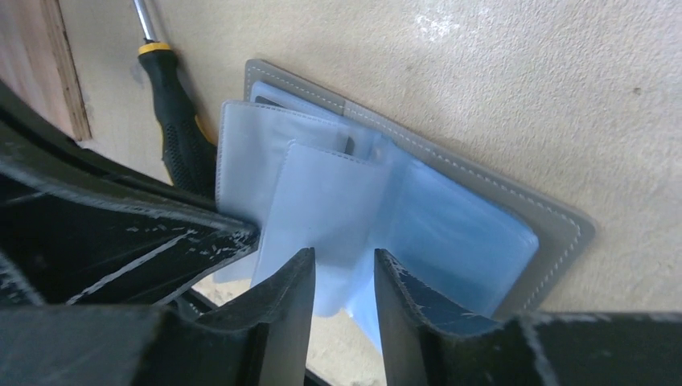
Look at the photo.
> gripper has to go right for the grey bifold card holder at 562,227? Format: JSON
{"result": true}
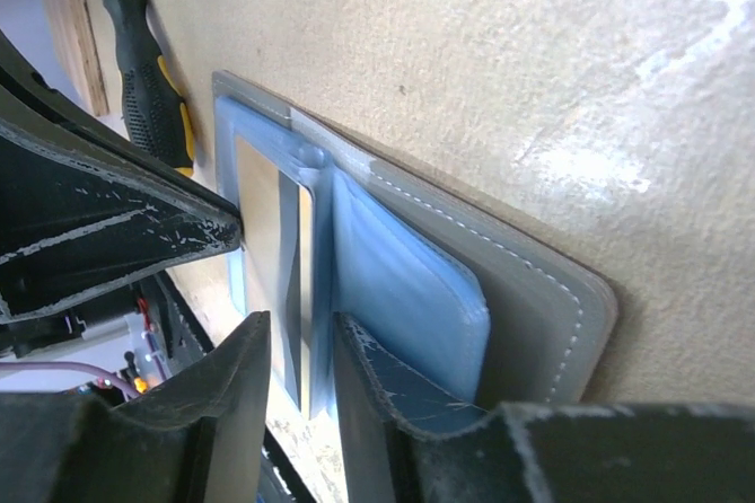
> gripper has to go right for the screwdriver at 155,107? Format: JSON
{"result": false}
